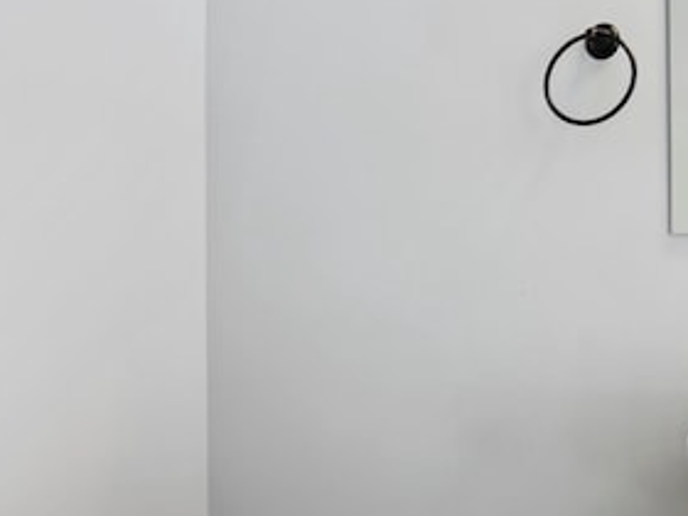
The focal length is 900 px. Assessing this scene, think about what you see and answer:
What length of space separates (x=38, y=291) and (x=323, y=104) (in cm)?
66

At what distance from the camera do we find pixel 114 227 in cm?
189

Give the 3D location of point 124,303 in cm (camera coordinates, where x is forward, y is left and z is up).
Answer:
(191, 45, -9)

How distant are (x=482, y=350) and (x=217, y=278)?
2.27 feet

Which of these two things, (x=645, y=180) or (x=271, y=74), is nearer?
(x=645, y=180)

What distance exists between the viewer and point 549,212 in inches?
62.1

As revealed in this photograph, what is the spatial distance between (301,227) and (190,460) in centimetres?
60

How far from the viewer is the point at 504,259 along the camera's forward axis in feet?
5.34

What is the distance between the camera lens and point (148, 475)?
1.97 meters

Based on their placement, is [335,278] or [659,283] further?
[335,278]

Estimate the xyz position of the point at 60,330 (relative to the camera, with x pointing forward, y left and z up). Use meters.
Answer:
(1.80, 0.54, -0.14)

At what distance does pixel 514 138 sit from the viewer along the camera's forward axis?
5.30 ft

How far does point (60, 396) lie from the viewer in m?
1.80

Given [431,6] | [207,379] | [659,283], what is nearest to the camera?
[659,283]

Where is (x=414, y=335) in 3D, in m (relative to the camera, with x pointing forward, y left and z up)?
(1.75, -0.14, -0.15)

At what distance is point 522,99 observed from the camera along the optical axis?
161cm

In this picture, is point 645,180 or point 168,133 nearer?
point 645,180

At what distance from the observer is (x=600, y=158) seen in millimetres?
1519

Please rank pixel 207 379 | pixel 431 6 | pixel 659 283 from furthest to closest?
pixel 207 379 > pixel 431 6 > pixel 659 283

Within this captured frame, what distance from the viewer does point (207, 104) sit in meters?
2.08

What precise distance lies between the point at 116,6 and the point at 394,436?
1044 millimetres

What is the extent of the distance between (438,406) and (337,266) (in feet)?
1.18

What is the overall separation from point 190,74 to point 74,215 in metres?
0.44
